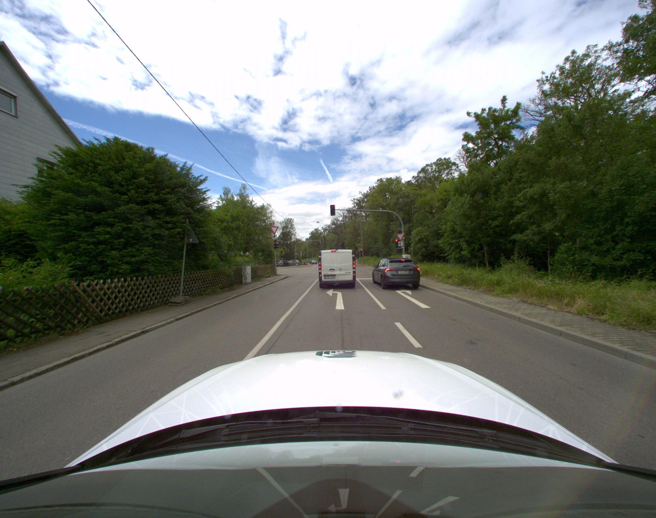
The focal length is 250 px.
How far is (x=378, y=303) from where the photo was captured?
26.3 feet

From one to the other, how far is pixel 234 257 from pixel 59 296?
488 inches

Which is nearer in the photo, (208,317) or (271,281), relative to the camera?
(208,317)

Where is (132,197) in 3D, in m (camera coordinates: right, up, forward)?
(-5.92, 1.75, 7.27)

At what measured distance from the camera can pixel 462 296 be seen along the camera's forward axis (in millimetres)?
8286

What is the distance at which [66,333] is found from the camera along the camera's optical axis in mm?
5279

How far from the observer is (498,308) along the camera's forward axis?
20.5ft

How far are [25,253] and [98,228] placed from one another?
351 centimetres

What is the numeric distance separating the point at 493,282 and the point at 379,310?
16.5 ft

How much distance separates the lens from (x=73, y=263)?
21.6ft

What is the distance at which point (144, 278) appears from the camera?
766 cm

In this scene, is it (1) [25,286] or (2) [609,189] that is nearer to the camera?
(1) [25,286]

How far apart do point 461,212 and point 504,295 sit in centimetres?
977

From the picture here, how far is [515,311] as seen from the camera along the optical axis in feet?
19.3

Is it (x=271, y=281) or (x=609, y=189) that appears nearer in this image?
(x=609, y=189)

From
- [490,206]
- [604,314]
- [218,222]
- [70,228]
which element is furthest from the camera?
[490,206]

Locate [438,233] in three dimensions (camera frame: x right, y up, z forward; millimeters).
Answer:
(11023, 2473, 25642)

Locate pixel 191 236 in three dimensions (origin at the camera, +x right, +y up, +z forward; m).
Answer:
(-5.05, 0.76, 8.80)

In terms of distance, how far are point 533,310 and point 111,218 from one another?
11.7 m

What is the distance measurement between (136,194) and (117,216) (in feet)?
2.76

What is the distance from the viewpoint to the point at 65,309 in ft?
19.8

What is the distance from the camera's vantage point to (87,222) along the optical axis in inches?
268

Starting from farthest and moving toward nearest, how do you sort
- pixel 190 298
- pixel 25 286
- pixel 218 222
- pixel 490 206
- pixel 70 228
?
pixel 490 206
pixel 218 222
pixel 190 298
pixel 70 228
pixel 25 286
